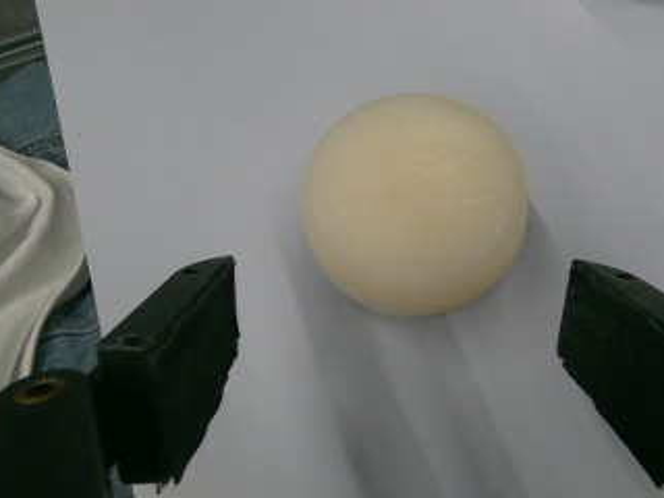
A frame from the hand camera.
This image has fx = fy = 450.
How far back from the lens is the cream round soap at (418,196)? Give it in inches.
It's roughly 4.7 inches from the lens.
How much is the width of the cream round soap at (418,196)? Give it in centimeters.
I'd estimate 6.2 centimeters.
